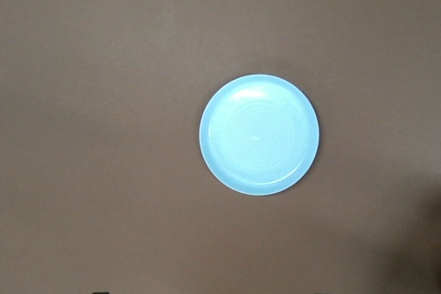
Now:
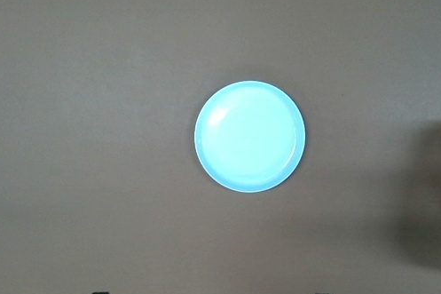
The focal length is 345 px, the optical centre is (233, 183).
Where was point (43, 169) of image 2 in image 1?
[48, 103]
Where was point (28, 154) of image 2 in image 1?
[38, 84]
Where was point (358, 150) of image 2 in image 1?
[368, 185]
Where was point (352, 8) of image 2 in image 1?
[415, 29]
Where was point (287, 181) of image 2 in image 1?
[283, 193]
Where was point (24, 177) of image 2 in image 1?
[28, 105]
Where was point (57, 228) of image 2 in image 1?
[47, 165]
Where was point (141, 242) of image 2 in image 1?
[122, 205]
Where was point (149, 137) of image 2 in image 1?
[158, 103]
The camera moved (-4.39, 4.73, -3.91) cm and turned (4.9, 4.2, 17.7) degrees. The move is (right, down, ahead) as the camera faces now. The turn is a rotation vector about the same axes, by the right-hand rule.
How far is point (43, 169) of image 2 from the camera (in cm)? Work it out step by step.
Match in image 1: (48, 103)
Lens distortion: small
Corrected for the turn = (48, 103) rotated by (-4.9, -4.2, -17.7) degrees = (4, 196)
Parallax in x = 4 - 43 = -39 px
Pixels from centre = 4 - 233 = -229 px
Depth = (focal length × move right - pixels from centre × move ahead) / parallax = (345 × (-4.39) - (-229) × (-3.91)) / (-39) = (-1514.55 - 895.39) / (-39) = -2409.94 / (-39) = 61.8 cm
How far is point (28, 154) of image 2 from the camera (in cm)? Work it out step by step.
Match in image 1: (38, 84)
Lens distortion: small
Corrected for the turn = (38, 84) rotated by (-4.9, -4.2, -17.7) degrees = (-11, 180)
Parallax in x = -11 - 28 = -39 px
Pixels from centre = -11 - 233 = -244 px
Depth = (focal length × move right - pixels from centre × move ahead) / parallax = (345 × (-4.39) - (-244) × (-3.91)) / (-39) = (-1514.55 - 954.04) / (-39) = -2468.59 / (-39) = 63.3 cm
